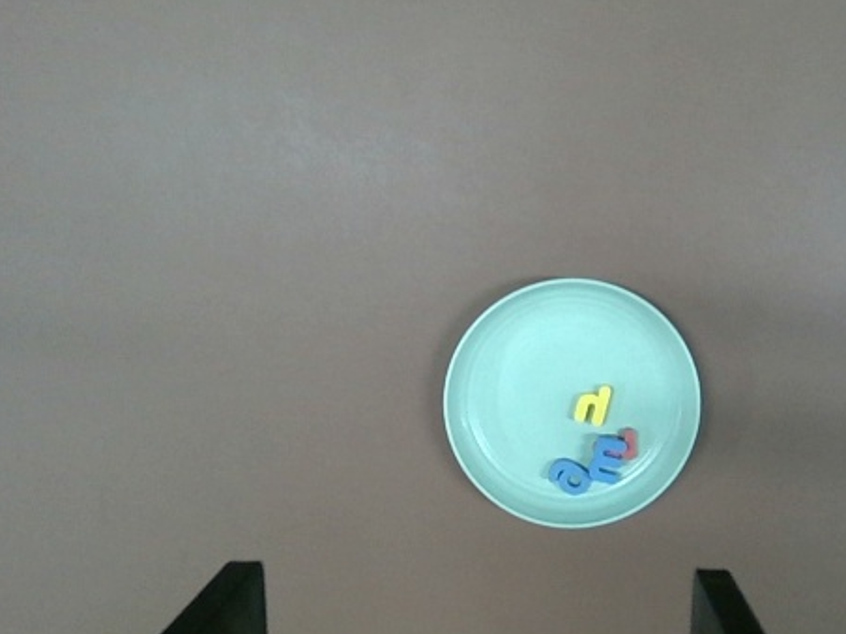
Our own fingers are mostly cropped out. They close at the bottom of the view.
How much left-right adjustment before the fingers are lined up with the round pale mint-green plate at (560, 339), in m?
right 0.037
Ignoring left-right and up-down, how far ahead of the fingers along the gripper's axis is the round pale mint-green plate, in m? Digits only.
0.419
